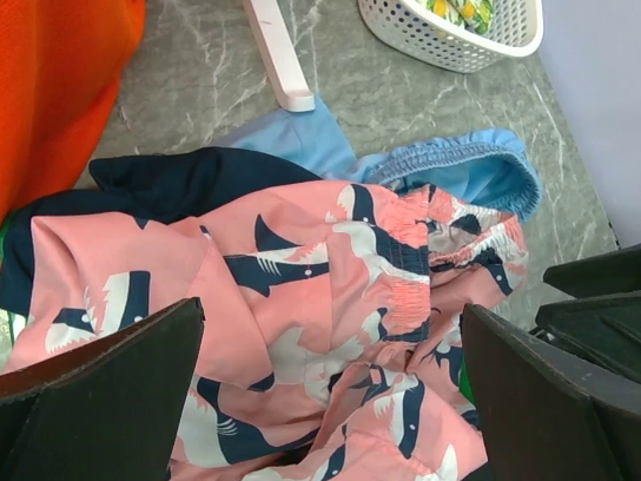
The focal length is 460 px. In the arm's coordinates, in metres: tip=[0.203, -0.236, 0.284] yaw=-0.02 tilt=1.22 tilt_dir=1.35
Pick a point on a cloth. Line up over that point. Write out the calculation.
Cloth: pixel (59, 35)
Going straight down, the gripper lands at: (234, 343)
Gap right in the image ~ -0.106 m
Gap up in the image ~ 0.146 m
Image right, in the arm's axes = (cos(yaw), sin(yaw)) = (cos(-0.02), sin(-0.02)) = (1.000, -0.020)
Image up, in the arm's axes = (-sin(yaw), cos(yaw)) = (0.020, 1.000)
Move = gap right * image right + gap up * image up = -0.106 * (1.000, -0.020) + 0.146 * (0.020, 1.000) = (-0.103, 0.148) m
New position = tip + move = (0.203, -0.236) + (-0.103, 0.148) = (0.100, -0.088) m
Length of the move = sqrt((-0.103)**2 + 0.148**2) = 0.180 m
Already lined up (within 0.02 m)? 0.180 >= 0.02, so no
